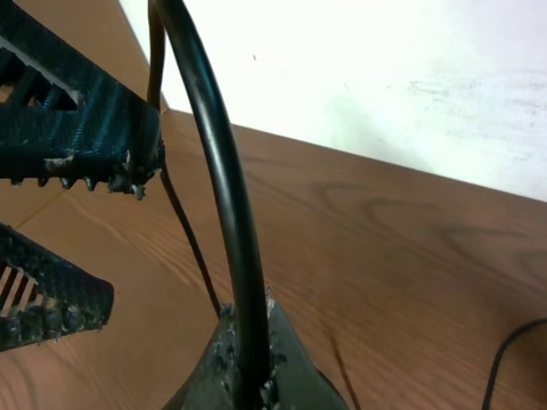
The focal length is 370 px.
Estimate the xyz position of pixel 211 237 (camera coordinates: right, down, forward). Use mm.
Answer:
(-102, 53, 603)

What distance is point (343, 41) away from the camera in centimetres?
52.7

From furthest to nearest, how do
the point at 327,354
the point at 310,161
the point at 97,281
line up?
the point at 310,161, the point at 327,354, the point at 97,281

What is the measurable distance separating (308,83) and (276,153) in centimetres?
15.3

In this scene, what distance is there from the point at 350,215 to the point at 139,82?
23.89 inches

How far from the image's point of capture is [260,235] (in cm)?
58.4

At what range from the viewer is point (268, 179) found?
2.202 feet

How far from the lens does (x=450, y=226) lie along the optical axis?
523 millimetres

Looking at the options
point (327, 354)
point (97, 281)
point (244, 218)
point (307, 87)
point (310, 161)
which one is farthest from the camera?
point (310, 161)

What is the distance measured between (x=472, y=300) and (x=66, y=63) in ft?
1.59

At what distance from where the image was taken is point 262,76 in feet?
2.20

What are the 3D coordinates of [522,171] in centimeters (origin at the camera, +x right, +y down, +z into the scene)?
(32.5, -4.4, 50.5)

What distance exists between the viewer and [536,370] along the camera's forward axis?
385mm

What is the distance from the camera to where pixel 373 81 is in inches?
21.39

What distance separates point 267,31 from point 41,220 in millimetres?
588

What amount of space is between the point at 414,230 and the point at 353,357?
20.0 centimetres

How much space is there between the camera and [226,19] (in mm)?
631

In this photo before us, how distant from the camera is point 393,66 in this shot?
1.671 ft

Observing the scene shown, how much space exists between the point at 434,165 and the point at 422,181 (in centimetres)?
3.0

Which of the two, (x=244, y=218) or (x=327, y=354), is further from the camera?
(x=327, y=354)

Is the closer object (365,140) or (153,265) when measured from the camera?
(153,265)

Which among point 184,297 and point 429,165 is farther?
point 429,165

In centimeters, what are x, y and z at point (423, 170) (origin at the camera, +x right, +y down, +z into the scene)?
(23.6, -5.5, 60.2)
